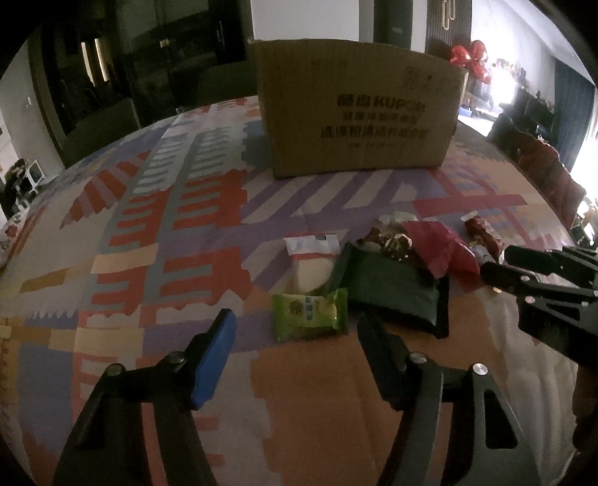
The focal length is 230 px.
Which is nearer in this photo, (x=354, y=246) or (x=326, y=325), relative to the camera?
(x=326, y=325)

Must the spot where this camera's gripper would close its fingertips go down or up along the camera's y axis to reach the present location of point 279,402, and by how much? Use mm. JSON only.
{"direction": "down", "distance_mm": 55}

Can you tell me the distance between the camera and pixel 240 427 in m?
0.108

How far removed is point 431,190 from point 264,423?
282mm

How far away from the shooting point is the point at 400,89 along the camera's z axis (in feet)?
0.548

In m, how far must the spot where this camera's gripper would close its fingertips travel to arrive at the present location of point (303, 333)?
0.022

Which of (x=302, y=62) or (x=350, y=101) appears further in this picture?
(x=350, y=101)

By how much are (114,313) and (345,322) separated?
196 mm

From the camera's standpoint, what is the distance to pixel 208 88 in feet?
1.719

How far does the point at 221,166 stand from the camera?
0.906ft

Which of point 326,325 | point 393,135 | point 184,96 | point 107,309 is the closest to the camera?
point 326,325

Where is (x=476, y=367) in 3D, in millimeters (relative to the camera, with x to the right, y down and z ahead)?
(68, 43, 59)

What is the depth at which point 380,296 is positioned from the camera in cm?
14.4

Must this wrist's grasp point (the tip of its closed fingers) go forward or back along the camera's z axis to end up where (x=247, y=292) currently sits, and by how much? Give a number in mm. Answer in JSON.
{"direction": "forward", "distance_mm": 35}

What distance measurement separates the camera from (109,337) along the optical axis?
0.140m

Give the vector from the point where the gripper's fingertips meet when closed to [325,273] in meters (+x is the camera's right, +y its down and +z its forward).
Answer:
(0.021, -0.022, 0.029)

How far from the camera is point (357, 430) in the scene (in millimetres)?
104

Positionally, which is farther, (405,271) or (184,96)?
(184,96)

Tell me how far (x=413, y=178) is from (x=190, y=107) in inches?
58.90

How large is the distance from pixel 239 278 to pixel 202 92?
66.6 cm

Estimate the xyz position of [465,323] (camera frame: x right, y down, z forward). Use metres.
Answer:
(0.132, 0.054, 0.138)

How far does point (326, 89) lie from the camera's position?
166 millimetres

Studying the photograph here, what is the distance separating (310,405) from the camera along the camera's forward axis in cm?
11.7

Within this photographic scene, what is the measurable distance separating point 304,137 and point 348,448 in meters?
0.255

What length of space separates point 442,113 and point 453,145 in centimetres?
18.9

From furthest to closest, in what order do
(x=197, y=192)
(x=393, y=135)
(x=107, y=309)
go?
(x=197, y=192) → (x=393, y=135) → (x=107, y=309)

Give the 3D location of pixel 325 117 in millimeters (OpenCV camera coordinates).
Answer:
(28, -130, 190)
